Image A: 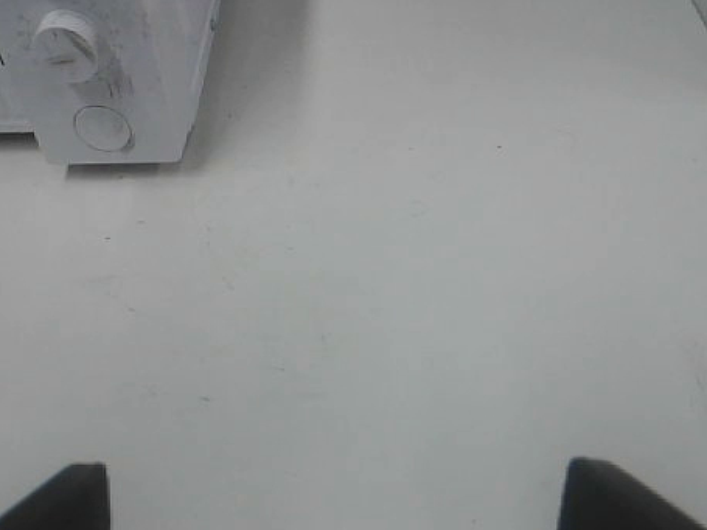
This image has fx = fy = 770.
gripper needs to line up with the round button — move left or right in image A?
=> Left.
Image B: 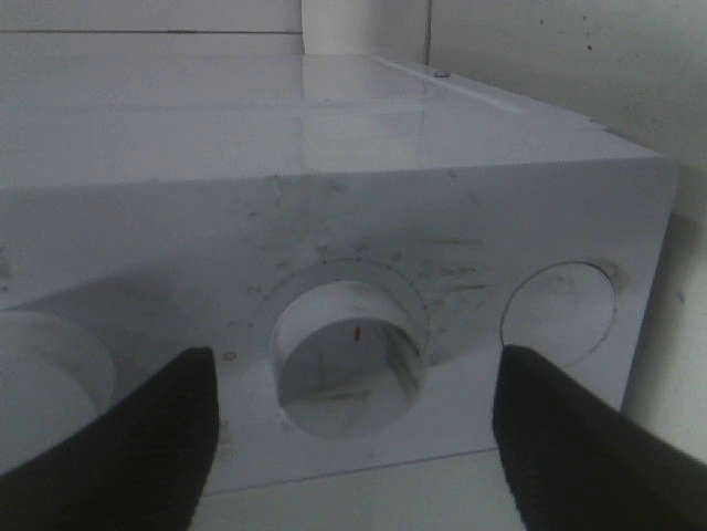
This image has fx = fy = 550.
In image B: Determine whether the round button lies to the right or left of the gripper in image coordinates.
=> Right.
